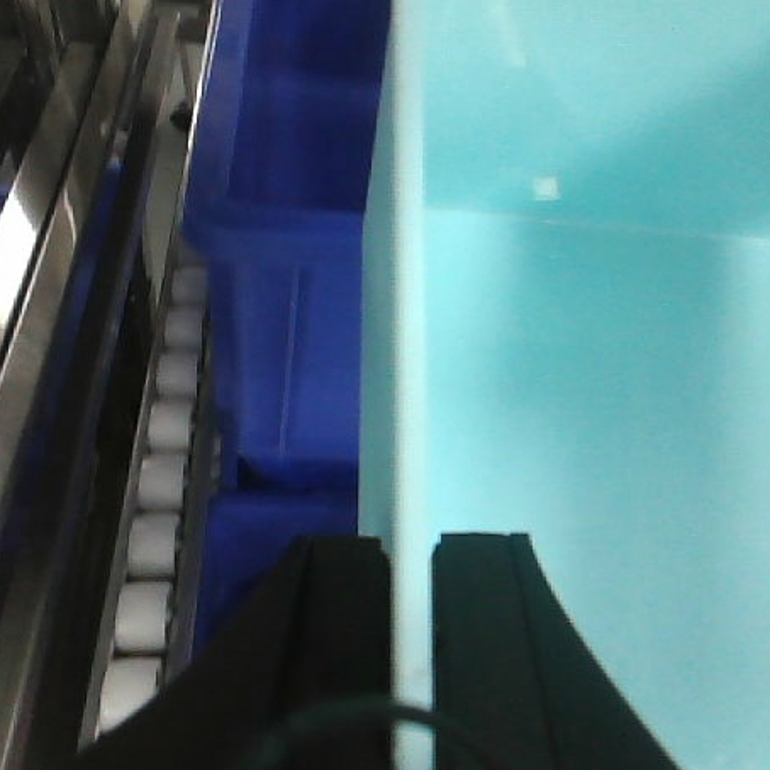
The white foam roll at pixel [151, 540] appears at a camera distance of four hundred thirty-one millimetres.
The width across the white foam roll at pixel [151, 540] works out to twenty-four millimetres.
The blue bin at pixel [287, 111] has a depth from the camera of seven hundred forty-one millimetres.
